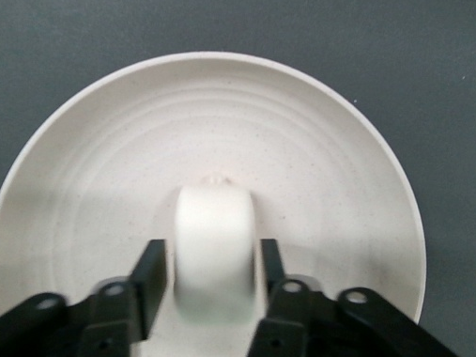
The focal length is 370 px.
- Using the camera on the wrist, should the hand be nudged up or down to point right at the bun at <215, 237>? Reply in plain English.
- The gripper should go up.
